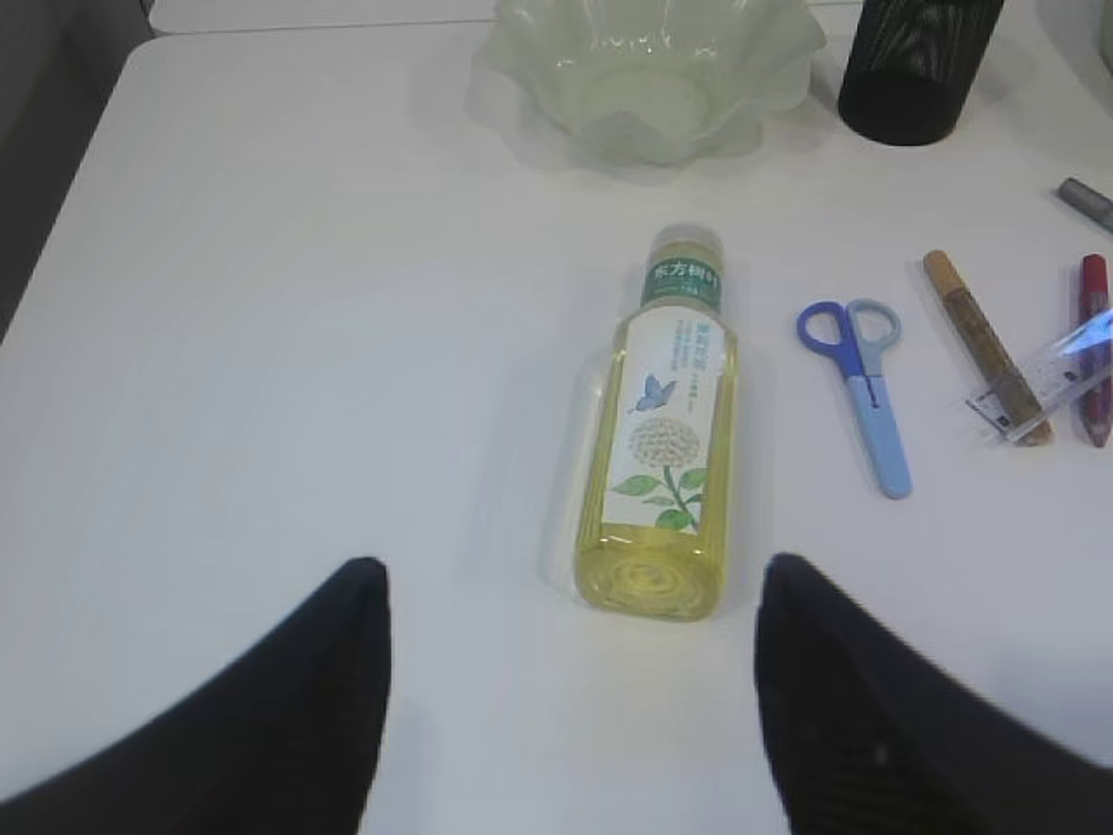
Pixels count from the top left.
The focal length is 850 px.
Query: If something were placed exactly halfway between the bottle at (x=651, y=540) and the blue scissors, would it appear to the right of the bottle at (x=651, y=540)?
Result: Yes.
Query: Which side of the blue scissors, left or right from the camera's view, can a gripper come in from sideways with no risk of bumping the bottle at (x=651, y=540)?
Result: Right.
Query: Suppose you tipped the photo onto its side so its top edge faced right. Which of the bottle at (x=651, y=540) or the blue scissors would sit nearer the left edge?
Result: The bottle.
